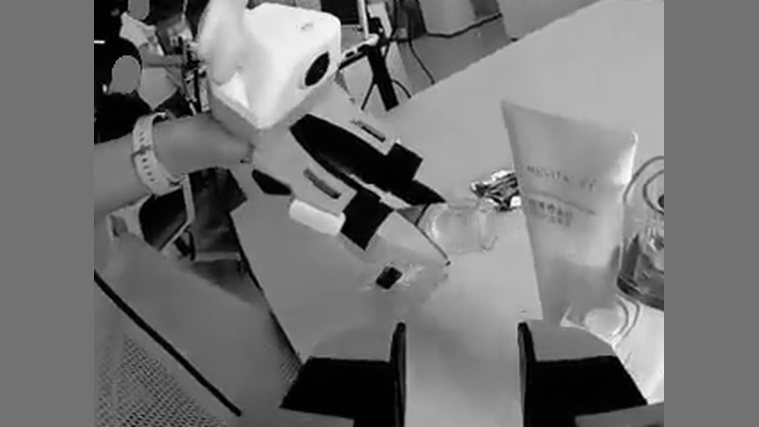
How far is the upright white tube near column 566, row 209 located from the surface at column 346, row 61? 53.0 centimeters
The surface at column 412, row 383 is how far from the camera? 26.5 centimeters
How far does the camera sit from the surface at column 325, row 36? 18.7 centimeters
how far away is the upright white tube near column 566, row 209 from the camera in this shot 14.2 centimeters
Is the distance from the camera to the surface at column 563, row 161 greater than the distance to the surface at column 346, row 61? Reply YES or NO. NO
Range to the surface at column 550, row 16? 239.3 centimeters
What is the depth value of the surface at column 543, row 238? 16.3 centimeters
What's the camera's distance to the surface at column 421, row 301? 32.2 centimeters
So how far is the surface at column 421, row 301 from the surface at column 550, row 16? 289.2 centimeters
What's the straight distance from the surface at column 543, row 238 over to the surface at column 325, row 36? 15.3 centimeters
